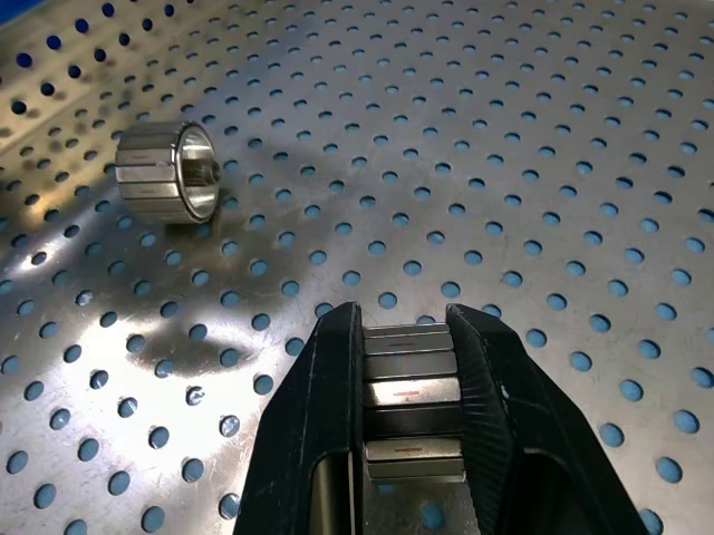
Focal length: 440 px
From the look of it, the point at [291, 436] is 6 centimeters from the camera.
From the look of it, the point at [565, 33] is 21 centimeters from the camera.
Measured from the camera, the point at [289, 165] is 18 centimeters away.
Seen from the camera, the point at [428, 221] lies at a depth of 16 centimeters.
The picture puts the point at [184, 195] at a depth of 15 centimeters.
